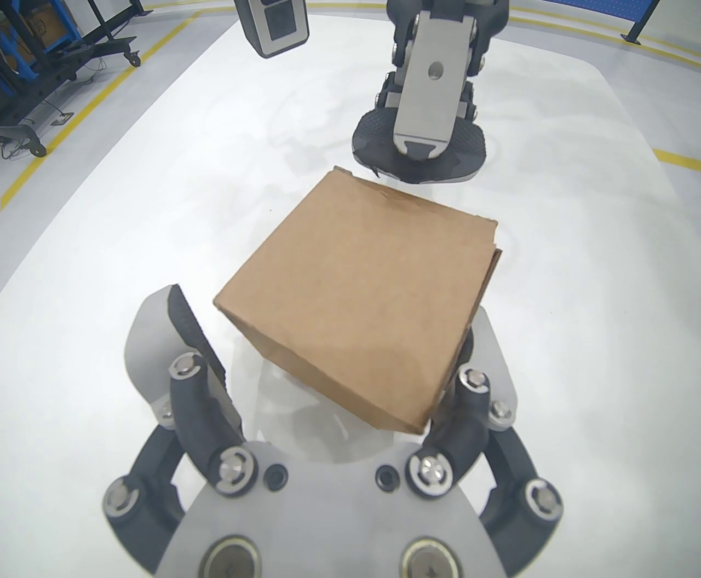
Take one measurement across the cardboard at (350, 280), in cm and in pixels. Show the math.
Actual size ≈ 8.3 cm
Edge pixels: (268, 238), (464, 339)
Size in the image = √((464 - 268)² + (339 - 238)²) = 220 px
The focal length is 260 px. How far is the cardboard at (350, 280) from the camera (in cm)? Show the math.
Distance from the camera = focal length × actual size / size in the image = 260 × 8.3 / 220 = 9.8 cm
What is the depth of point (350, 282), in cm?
9.7
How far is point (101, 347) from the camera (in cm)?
16.6
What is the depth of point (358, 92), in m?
0.299
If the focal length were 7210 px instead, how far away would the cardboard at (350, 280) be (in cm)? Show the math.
Distance from the camera = focal length × actual size / size in the image = 7210 × 8.3 / 220 = 272.0 cm
